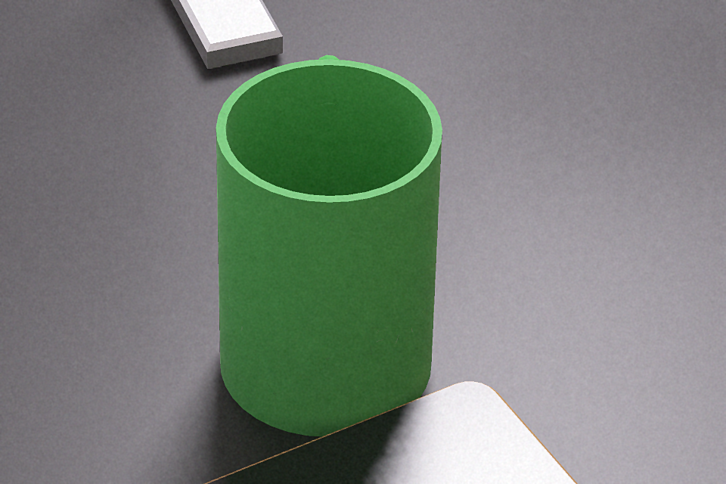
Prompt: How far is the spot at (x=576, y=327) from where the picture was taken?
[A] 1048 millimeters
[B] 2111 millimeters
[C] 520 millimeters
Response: A

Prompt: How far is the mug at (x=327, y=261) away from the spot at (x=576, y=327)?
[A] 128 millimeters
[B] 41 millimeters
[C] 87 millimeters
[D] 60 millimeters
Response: A

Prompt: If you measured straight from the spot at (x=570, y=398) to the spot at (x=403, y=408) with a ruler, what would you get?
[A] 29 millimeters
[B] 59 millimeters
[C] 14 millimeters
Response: B

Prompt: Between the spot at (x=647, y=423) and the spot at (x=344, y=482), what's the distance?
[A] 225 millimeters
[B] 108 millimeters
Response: B

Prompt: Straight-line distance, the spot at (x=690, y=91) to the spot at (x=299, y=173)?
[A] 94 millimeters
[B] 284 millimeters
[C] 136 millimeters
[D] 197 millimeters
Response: D

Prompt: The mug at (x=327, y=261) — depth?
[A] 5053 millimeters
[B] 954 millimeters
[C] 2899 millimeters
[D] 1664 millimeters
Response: B

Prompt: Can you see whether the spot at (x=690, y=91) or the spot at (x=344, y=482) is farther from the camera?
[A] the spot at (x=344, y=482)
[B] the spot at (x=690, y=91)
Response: B

